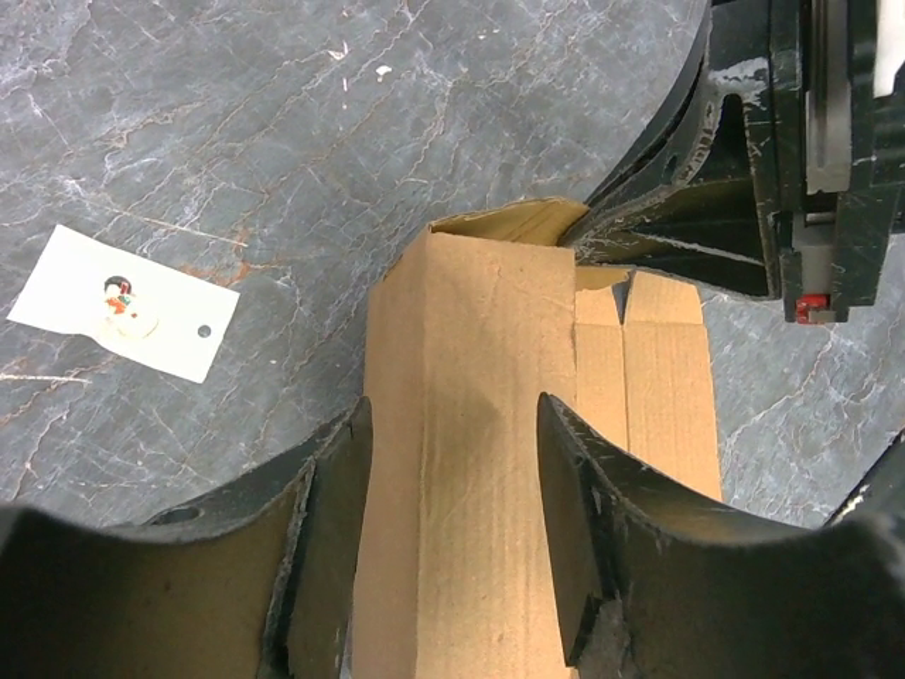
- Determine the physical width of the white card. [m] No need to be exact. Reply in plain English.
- The white card has a width of 0.04 m.
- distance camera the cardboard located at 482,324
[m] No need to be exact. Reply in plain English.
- The range from the camera to the cardboard located at 482,324 is 0.17 m.
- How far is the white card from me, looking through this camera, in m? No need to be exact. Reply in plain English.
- The scene depth at the white card is 0.25 m.
